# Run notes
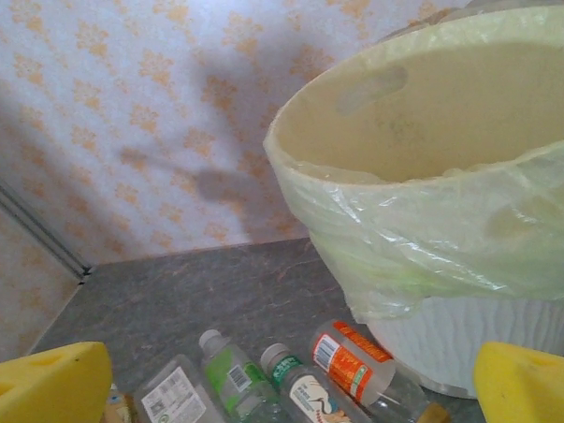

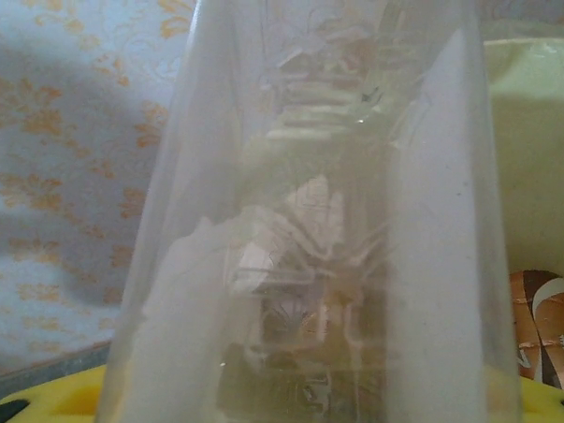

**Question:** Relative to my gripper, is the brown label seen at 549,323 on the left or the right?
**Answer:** right

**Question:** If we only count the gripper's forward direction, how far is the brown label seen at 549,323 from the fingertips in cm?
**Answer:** 11.9 centimetres

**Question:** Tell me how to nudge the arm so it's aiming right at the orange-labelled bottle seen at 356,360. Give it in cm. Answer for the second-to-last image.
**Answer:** right 7.0 centimetres; down 23.0 centimetres

